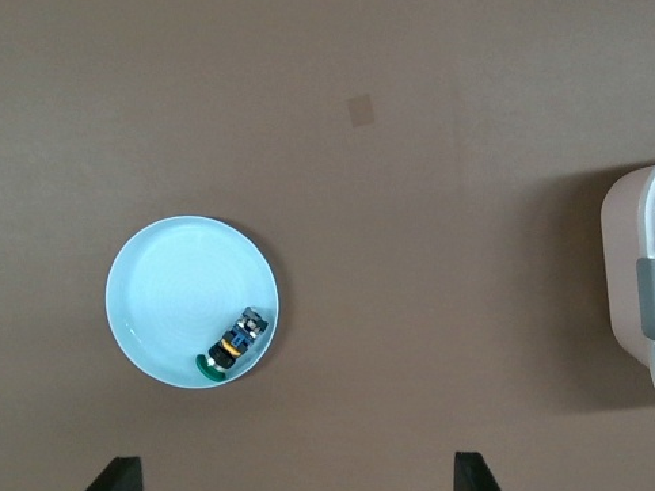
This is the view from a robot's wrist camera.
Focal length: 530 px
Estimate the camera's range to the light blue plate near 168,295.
569 millimetres
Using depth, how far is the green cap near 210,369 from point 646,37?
552 millimetres
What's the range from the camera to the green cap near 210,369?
545 millimetres
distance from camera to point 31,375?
590 millimetres
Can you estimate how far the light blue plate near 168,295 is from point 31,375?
189 millimetres
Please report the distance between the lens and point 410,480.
571 millimetres
